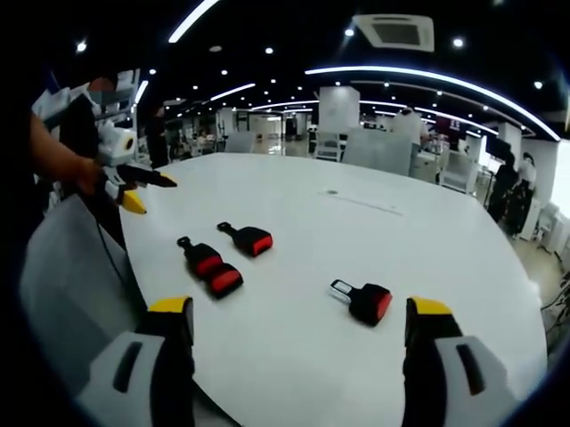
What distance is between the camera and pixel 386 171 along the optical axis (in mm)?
1031

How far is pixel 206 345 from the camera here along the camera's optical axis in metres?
0.169

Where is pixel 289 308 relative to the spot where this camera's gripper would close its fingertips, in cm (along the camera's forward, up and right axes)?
(10.5, -5.8, -0.8)

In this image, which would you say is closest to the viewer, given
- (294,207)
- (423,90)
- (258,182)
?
(294,207)

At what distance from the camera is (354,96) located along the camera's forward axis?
4.571m

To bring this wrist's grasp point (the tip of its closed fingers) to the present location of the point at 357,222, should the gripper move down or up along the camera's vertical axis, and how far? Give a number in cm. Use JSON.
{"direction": "up", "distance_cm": 5.0}

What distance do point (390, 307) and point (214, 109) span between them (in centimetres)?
743.7

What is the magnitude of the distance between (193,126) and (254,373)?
23.690 ft

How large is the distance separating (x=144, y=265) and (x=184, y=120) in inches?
275.26

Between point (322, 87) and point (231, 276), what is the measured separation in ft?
20.245

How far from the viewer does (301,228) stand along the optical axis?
42.2 cm

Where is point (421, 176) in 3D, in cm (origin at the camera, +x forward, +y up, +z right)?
(225.0, 61.7, 191.9)

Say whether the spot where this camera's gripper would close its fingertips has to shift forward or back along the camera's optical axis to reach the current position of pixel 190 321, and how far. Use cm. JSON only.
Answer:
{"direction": "back", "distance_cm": 3.7}

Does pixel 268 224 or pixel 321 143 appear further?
pixel 321 143

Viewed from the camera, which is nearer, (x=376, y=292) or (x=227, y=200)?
(x=376, y=292)

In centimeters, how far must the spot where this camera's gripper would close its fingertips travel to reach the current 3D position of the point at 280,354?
10.2

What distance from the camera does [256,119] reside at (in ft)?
20.133

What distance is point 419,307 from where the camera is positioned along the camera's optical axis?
3.11 inches

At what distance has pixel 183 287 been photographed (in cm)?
24.9

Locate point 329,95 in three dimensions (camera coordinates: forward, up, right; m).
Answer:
(4.719, 3.701, 1.124)

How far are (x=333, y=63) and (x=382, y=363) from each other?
5171 millimetres

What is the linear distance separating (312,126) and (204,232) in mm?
6396

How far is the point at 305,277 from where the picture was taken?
28.5 cm

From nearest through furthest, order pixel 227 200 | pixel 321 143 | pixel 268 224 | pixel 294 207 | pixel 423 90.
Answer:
pixel 268 224 < pixel 294 207 < pixel 227 200 < pixel 321 143 < pixel 423 90

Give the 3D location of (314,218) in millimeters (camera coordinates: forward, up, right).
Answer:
(464, 0, 57)

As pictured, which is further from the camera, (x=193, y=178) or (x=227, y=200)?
(x=193, y=178)

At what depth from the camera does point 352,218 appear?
0.464 m
